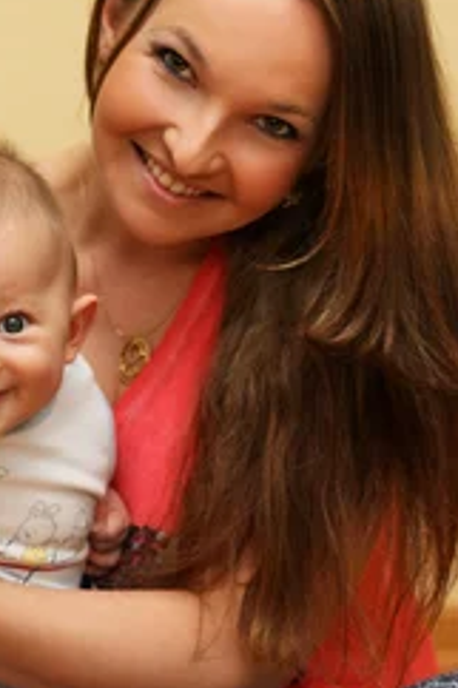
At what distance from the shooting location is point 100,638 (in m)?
1.76

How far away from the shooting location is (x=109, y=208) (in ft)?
6.54

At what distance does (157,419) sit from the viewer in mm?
1898

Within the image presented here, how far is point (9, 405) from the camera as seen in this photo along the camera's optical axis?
1755mm

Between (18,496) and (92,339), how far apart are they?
18 cm

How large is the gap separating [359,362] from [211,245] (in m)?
0.18

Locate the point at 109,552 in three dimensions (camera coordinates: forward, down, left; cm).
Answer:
(188, 15, 9)

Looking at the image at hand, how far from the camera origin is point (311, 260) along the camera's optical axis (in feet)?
6.18

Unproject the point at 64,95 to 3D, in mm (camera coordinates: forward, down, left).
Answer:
(3190, -309, 205)

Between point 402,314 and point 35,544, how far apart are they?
0.31m

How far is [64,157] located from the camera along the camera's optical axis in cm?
204

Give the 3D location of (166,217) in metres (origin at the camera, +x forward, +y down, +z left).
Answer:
(1.85, -0.09, 0.05)

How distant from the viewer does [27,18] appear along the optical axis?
318 centimetres

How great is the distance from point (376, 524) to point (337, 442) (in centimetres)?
7

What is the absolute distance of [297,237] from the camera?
1.91 m

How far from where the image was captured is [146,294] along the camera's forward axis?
77.0 inches

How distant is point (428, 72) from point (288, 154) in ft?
0.40

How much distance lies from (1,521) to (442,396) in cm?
33
